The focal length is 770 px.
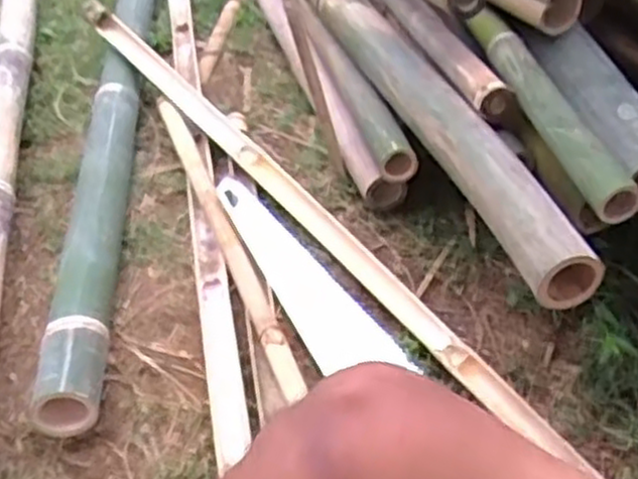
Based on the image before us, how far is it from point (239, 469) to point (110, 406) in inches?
18.70

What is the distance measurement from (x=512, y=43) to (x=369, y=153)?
237mm

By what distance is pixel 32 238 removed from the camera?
1147 mm

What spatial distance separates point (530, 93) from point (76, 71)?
89.6cm

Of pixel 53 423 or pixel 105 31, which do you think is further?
pixel 105 31

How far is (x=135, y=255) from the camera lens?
1.076m

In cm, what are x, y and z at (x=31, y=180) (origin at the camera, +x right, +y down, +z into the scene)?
(-43.7, -9.4, 124.7)

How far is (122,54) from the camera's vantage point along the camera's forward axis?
52.99 inches

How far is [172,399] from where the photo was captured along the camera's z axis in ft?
2.992

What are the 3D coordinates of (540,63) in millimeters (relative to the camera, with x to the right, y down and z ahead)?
(287, -229, 967)

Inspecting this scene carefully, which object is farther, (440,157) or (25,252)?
(25,252)

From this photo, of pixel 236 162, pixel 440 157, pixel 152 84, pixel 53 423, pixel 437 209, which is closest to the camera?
pixel 53 423

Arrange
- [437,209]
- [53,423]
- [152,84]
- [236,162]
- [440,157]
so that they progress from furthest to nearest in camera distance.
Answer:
1. [152,84]
2. [236,162]
3. [437,209]
4. [440,157]
5. [53,423]

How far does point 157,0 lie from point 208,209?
30.33 inches

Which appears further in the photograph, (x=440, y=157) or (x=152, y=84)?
(x=152, y=84)

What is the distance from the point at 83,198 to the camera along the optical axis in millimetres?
1085

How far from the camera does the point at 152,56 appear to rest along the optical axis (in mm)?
1312

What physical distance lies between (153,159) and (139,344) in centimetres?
36.9

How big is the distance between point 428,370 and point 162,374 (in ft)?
1.007

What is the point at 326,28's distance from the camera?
1215 mm

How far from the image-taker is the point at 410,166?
3.146 ft

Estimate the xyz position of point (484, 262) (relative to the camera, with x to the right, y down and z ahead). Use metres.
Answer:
(0.214, 0.030, 0.987)

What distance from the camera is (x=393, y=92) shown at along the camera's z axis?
40.63 inches
